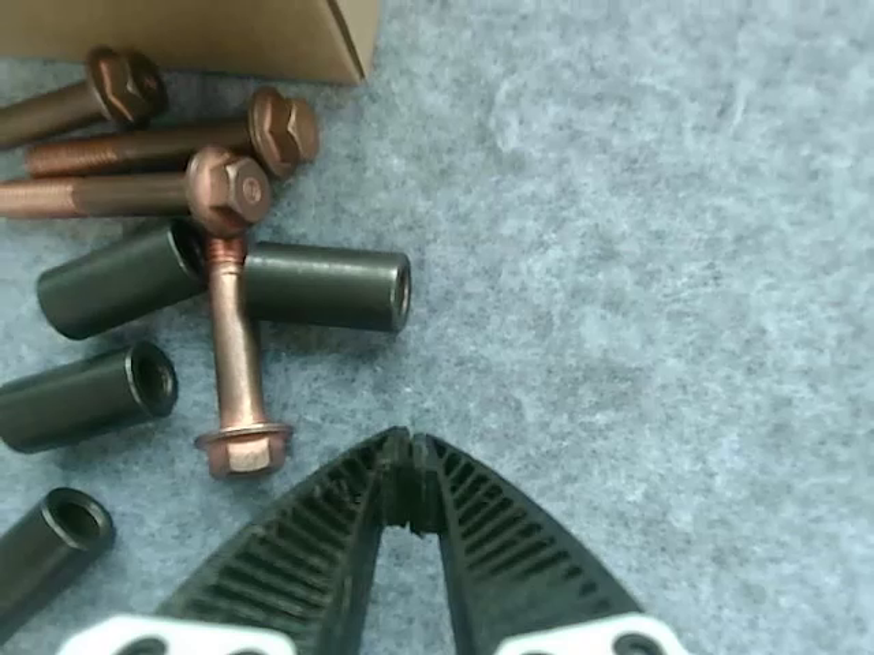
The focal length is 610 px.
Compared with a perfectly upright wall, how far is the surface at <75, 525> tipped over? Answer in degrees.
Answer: 0
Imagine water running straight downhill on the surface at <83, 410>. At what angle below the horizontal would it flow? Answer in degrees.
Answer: 18
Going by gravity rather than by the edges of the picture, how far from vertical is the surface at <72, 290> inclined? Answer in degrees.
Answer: 86
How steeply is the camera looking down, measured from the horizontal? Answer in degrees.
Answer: 79
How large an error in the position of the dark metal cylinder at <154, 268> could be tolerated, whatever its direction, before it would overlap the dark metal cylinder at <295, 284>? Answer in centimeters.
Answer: 1.3
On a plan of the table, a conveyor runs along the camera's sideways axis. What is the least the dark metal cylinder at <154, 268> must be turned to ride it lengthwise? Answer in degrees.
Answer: 20
